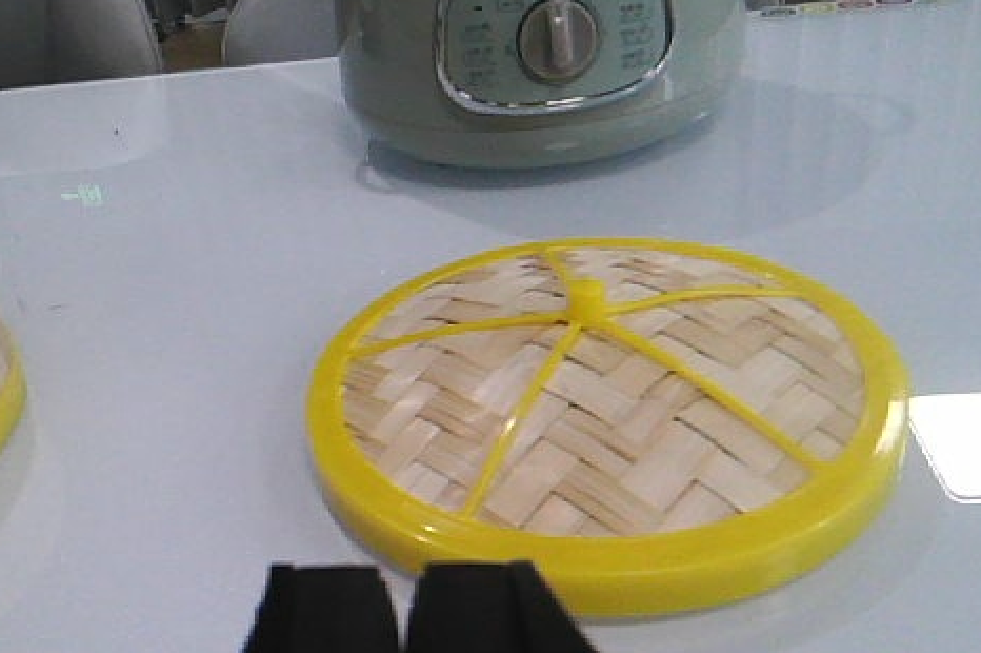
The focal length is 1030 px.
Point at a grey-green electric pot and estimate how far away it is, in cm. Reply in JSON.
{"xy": [531, 22], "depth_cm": 51.5}
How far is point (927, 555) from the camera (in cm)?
32.2
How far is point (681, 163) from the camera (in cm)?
58.8
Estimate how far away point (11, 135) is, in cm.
77.3
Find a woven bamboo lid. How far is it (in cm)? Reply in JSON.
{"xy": [662, 422], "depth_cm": 33.9}
